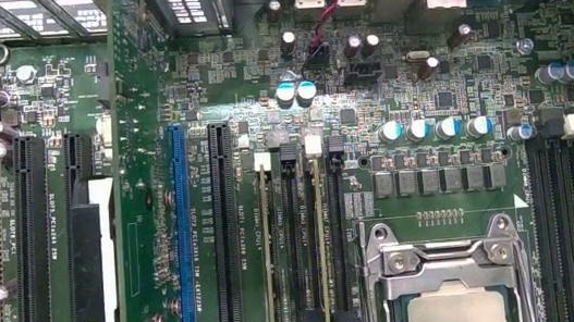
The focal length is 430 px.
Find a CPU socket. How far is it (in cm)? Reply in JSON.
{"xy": [450, 311], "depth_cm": 18.4}
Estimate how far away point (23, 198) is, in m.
0.178
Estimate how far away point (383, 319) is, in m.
0.186
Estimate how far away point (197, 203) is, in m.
0.189
